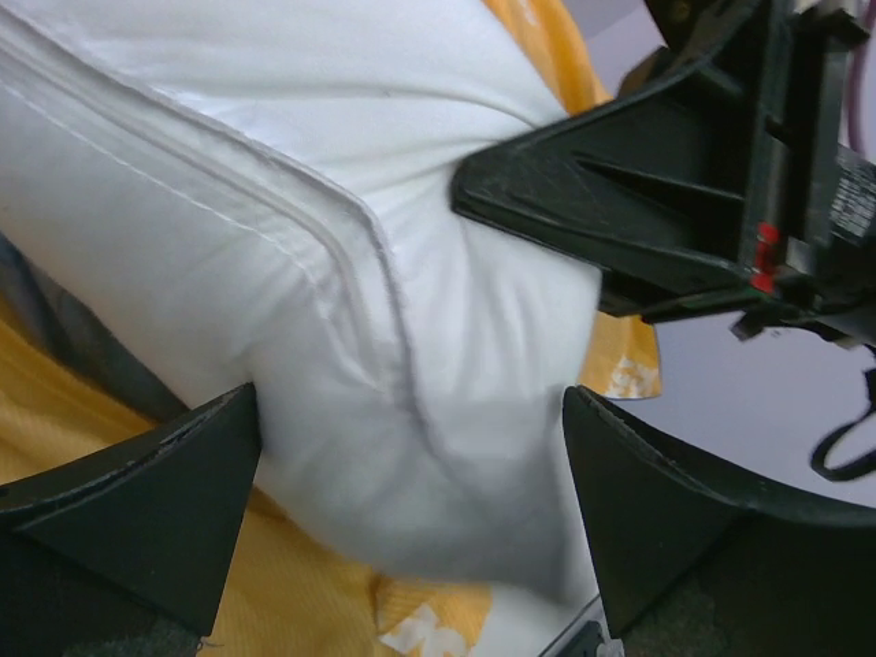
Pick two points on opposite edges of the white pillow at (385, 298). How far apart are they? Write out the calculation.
Actual size: about 14.0 cm
Edges: (81, 298), (597, 298)
Apparent size = 597 - 81 = 516 px
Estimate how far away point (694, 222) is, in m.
0.155
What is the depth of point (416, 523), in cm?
14.4
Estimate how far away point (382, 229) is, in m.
0.125
